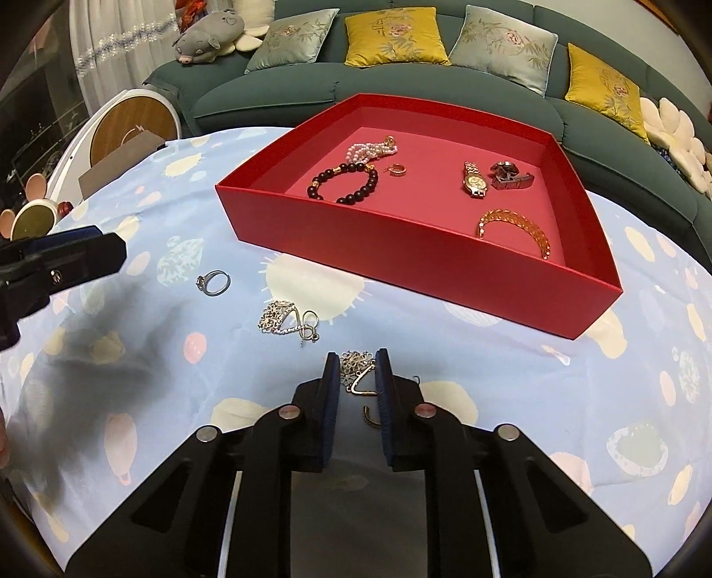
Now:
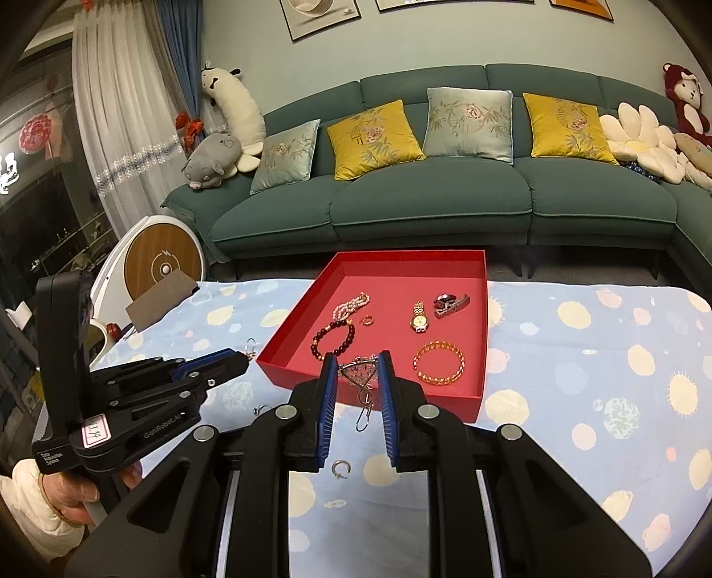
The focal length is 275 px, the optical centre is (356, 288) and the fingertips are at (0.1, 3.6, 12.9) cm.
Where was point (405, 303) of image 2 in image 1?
[450, 162]
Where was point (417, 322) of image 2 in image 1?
[472, 183]
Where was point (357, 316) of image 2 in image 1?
[381, 164]
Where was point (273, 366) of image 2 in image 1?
[248, 190]
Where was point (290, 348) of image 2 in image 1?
[277, 184]
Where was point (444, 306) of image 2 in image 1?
[505, 175]
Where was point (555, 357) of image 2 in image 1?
[634, 279]
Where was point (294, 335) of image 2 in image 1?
[284, 170]
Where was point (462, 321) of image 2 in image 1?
[529, 200]
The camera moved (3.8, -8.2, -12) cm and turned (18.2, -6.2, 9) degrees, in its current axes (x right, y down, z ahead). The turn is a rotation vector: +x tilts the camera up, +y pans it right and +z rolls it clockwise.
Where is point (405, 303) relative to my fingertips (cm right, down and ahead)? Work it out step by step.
Same point in image 1: (450, 162)
Lens distortion: too large to triangulate
Estimated depth ≈ 38.6 cm
Right of the camera = (x - centre x) * depth / focal length = (405 - 356) * 38.6 / 275 = 6.9 cm
Down from the camera = (y - centre y) * depth / focal length = (303 - 288) * 38.6 / 275 = 2.1 cm
From the fingertips = (right, down, depth) - fingertips = (6.9, 2.1, 38.6) - (0.1, 3.6, 12.9) = (6.8, -1.5, 25.7) cm
Between the fingers? no
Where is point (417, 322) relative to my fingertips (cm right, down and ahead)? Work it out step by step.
Same point in image 1: (472, 183)
Lens distortion: too large to triangulate
Estimated depth ≈ 33.7 cm
Right of the camera ≈ 7.6 cm
Down from the camera ≈ 4.3 cm
From the fingertips = (right, down, depth) - fingertips = (7.6, 4.3, 33.7) - (0.1, 3.6, 12.9) = (7.5, 0.7, 20.8) cm
Between the fingers? no
